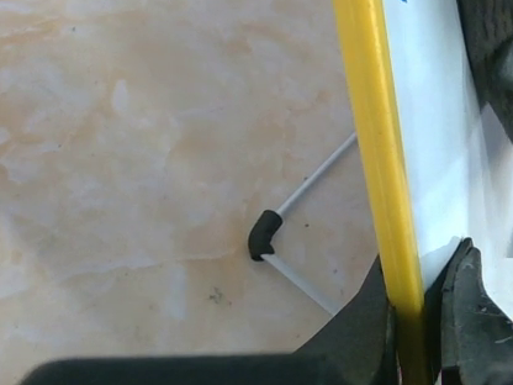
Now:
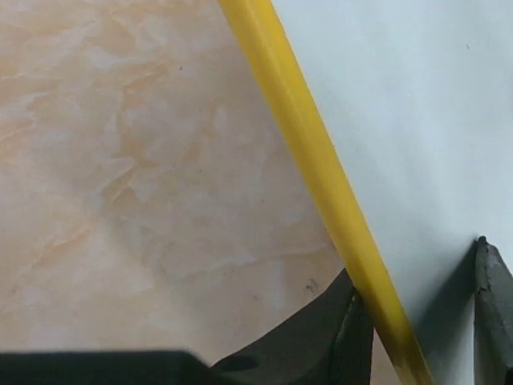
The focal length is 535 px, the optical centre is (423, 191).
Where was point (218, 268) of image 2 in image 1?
[110, 271]
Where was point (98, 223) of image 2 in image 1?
out of view
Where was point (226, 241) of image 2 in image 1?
[120, 240]
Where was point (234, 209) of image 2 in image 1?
[132, 203]
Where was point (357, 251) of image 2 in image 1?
moved
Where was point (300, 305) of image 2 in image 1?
[201, 317]
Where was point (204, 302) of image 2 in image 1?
[90, 311]
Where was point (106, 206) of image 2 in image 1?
out of view
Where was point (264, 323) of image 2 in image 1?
[161, 337]
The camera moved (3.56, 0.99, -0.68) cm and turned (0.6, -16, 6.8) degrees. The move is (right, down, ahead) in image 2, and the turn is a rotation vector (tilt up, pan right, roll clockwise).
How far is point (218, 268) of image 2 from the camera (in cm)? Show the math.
Same point in image 1: (110, 271)
Lens distortion: small
Without the rotation = (110, 271) rotated by (-0.6, 16, -6.8) degrees = (296, 292)
Parallax in x = 296 − 218 = 78 px
Pixels from centre = 296 − 423 = -127 px
Depth = (focal length × move right − pixels from centre × move ahead) / parallax = (535 × 3.56 − (-127) × (-0.68)) / 78 = (1904.6 − 86.36) / 78 = 1818.24 / 78 = 23.3 cm
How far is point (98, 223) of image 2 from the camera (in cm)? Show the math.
Same point in image 1: out of view, so can't triangulate
Depth by eye ≈ 22.7 cm
